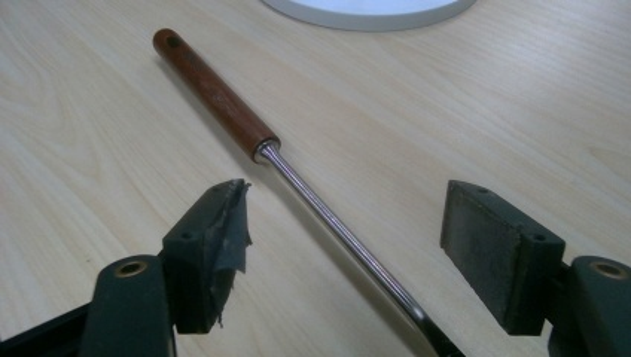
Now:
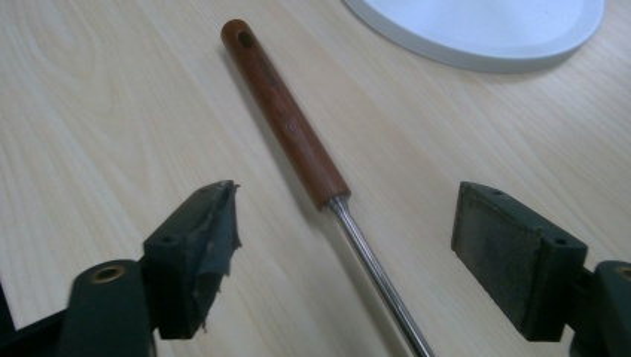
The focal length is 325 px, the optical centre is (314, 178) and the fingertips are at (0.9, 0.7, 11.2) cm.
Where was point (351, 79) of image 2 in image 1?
[277, 59]
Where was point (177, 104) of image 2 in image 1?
[123, 109]
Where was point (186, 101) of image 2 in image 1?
[131, 105]
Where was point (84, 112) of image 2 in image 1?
[38, 131]
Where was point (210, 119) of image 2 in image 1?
[154, 115]
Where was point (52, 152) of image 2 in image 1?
[12, 168]
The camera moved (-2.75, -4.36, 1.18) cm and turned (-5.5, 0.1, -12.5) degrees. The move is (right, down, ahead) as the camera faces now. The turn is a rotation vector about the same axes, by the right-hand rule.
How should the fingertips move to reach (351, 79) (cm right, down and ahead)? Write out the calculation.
Match in image 1: (277, 59)
Lens distortion: small
Without the rotation = (277, 59) rotated by (5.5, -0.1, 12.5) degrees = (306, 17)
Shift in y = 17 - 79 = -62 px
Pixels from centre = 17 - 178 = -161 px
Depth = (focal length × move down - pixels from centre × move ahead) / shift = (325 × (-4.36) - (-161) × 1.18) / (-62) = (-1417 - (-189.98)) / (-62) = -1227.02 / (-62) = 19.8 cm
Right of the camera = (x - centre x) × depth / focal length = (351 - 314) × 19.8 / 325 = 2.3 cm
Down from the camera = (y - centre y) × depth / focal length = (79 - 178) × 19.8 / 325 = -6.0 cm
Offset = (right, down, depth) - fingertips = (2.3, -6.0, 19.8) - (0.9, 0.7, 11.2) = (1.4, -6.7, 8.6) cm
Between the fingers? no
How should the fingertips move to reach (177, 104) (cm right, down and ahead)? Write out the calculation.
Match in image 1: (123, 109)
Lens distortion: small
Without the rotation = (123, 109) rotated by (5.5, -0.1, 12.5) degrees = (140, 34)
Shift in y = 34 - 104 = -70 px
Pixels from centre = 34 - 178 = -144 px
Depth = (focal length × move down - pixels from centre × move ahead) / shift = (325 × (-4.36) - (-144) × 1.18) / (-70) = (-1417 - (-169.92)) / (-70) = -1247.08 / (-70) = 17.8 cm
Right of the camera = (x - centre x) × depth / focal length = (177 - 314) × 17.8 / 325 = -7.5 cm
Down from the camera = (y - centre y) × depth / focal length = (104 - 178) × 17.8 / 325 = -4.1 cm
Offset = (right, down, depth) - fingertips = (-7.5, -4.1, 17.8) - (0.9, 0.7, 11.2) = (-8.4, -4.8, 6.6) cm
Between the fingers? no
